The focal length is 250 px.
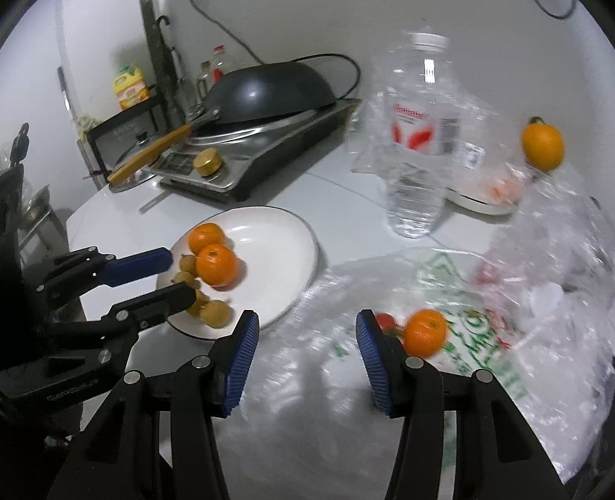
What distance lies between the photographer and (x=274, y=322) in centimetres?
18.6

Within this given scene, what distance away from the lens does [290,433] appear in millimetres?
147

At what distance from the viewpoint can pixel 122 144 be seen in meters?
0.849

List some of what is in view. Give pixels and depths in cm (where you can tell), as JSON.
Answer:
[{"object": "small red fruit", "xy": [386, 321], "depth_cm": 18.3}, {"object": "orange mandarin", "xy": [425, 333], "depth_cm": 16.2}, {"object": "clear plastic water bottle", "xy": [420, 150]}]

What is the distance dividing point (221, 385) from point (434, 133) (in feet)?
0.766

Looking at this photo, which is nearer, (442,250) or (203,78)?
(442,250)

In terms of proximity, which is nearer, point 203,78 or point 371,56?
point 371,56

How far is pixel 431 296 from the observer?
201 mm

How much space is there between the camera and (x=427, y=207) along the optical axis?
244mm

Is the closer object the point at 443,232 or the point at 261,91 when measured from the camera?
the point at 443,232

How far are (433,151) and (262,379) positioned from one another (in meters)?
0.251

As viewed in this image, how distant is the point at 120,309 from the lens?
101 millimetres

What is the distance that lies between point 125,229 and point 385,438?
0.507 meters

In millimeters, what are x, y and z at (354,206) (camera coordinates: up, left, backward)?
(59, -64, -330)

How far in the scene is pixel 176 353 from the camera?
0.201 m

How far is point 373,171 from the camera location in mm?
383

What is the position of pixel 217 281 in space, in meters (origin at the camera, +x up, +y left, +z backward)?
(-0.031, 0.089, -0.229)
